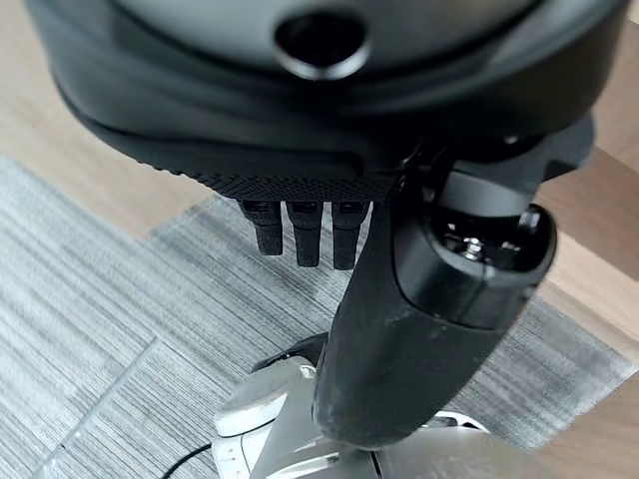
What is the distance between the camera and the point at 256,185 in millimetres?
80

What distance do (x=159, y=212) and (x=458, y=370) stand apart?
0.61 metres

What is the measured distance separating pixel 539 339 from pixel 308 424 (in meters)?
0.54

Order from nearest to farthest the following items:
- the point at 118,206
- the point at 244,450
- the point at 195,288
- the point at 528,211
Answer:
the point at 528,211, the point at 244,450, the point at 118,206, the point at 195,288

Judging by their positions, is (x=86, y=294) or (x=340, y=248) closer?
(x=340, y=248)

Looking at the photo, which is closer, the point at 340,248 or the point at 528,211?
the point at 528,211

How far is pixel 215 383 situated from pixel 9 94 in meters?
0.47

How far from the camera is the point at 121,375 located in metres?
0.54

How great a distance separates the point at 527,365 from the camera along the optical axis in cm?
55.3

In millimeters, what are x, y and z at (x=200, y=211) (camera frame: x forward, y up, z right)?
(613, 81, -269)

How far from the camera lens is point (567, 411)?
0.54 m

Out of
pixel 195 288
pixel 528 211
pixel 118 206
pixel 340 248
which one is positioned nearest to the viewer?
pixel 528 211

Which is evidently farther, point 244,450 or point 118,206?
point 118,206

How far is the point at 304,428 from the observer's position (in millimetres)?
204

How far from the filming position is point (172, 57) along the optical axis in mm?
43

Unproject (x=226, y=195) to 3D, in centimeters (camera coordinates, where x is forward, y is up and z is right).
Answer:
(8.8, 1.6, -3.1)

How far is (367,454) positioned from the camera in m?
0.16

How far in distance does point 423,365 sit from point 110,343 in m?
0.66

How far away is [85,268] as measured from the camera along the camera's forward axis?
0.58 meters

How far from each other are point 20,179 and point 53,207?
0.11 m

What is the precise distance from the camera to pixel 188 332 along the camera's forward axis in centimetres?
55.7

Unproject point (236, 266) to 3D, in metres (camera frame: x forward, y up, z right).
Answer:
(0.587, -0.031, -0.188)

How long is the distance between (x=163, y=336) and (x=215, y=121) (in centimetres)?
60.8
